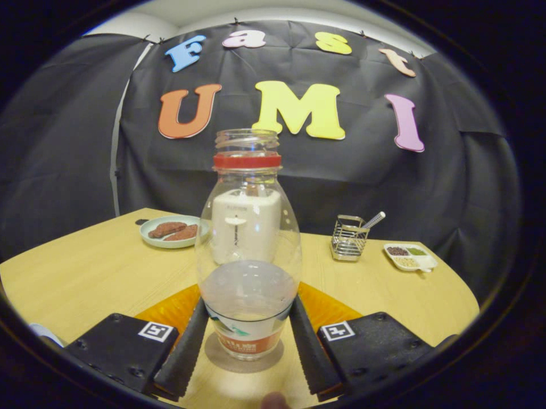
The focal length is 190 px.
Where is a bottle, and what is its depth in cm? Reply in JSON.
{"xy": [249, 250], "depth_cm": 8.9}
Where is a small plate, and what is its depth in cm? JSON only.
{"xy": [188, 219], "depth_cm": 58.4}
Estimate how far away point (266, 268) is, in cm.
9.1
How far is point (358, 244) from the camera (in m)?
0.391
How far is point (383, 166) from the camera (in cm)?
53.1
